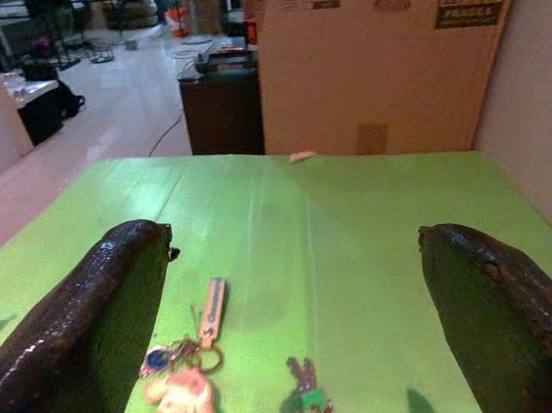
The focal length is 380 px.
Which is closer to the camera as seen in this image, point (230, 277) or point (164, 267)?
point (164, 267)

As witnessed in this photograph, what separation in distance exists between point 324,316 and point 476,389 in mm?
253

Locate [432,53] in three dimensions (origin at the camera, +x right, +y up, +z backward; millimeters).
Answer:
(208, 205, -496)

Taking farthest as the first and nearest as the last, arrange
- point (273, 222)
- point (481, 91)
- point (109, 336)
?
1. point (481, 91)
2. point (273, 222)
3. point (109, 336)

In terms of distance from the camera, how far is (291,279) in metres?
0.363

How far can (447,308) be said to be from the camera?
88mm

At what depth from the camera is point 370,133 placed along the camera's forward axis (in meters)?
0.567

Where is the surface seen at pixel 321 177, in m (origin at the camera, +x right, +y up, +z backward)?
(0.065, 0.041, -0.532)

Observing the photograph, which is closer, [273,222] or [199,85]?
[273,222]

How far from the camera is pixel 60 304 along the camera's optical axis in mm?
61

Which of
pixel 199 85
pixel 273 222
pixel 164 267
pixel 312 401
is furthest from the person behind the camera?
pixel 199 85

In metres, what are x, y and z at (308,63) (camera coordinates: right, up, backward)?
(0.046, 0.199, -0.515)

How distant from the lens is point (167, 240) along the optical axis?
9.9 centimetres

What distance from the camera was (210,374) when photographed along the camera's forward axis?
0.280 meters

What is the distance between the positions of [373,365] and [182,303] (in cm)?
17.1

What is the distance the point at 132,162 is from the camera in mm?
607

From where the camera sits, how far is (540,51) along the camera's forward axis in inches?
16.77

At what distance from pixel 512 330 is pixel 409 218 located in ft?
1.288

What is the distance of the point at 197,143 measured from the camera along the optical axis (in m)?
1.002

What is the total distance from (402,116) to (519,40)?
0.162m

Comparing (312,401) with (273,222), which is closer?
(312,401)

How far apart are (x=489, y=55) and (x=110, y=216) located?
538 mm

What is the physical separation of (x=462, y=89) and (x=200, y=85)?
609mm
